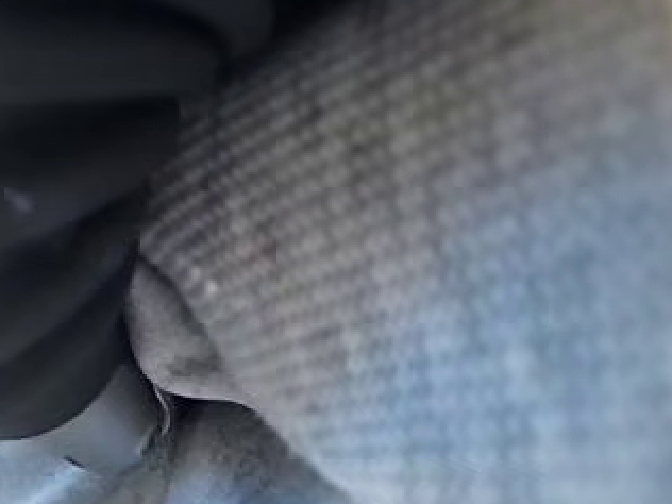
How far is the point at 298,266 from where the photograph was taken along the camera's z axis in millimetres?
80

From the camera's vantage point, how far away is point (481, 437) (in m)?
0.075

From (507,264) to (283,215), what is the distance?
0.025 meters

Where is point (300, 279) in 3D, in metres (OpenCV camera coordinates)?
(-0.004, 0.003, 0.081)

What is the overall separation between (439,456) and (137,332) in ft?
0.127

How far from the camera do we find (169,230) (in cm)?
8.0

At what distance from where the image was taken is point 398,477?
79 millimetres

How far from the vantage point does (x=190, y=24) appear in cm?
6.6

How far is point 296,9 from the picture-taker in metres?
0.075

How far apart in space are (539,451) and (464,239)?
0.94 inches

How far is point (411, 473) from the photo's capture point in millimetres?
79

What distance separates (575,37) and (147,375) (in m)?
0.060

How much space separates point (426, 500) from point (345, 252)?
0.100 feet

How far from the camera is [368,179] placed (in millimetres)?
77

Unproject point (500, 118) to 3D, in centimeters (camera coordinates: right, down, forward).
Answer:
(1.6, -1.3, 7.2)

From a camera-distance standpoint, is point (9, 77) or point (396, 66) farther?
point (396, 66)

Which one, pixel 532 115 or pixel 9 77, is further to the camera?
pixel 532 115

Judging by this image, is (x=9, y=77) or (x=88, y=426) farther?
(x=88, y=426)

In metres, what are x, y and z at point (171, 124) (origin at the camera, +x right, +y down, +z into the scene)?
(-0.017, -0.013, 0.071)

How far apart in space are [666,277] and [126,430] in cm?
6.7

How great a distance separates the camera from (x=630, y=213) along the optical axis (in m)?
0.072
